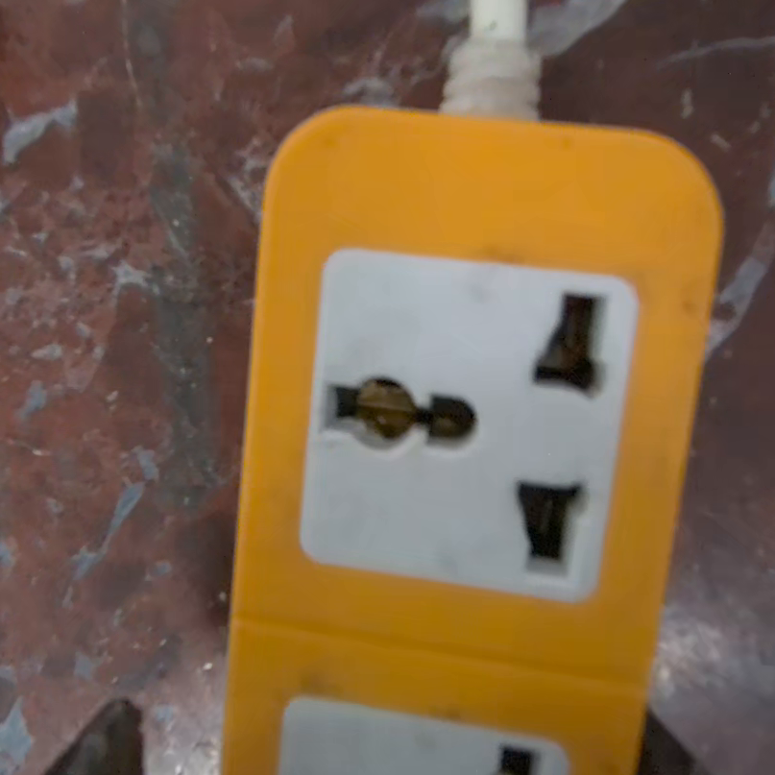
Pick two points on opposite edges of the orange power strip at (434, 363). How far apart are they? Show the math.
Actual size ≈ 4.9 cm
Opposite edges: (252, 349), (700, 384)
Apparent size = √((700 − 252)² + (384 − 349)²) = 449 px
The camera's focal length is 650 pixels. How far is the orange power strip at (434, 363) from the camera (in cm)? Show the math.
Depth = focal length × actual size / apparent size = 650 × 4.9 / 449 = 7.1 cm
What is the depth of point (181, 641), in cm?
11.3
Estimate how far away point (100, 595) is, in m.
0.114
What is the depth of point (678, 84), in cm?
9.4
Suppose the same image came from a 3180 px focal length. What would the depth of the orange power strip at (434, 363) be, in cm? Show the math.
Depth = focal length × actual size / apparent size = 3180 × 4.9 / 449 = 34.7 cm
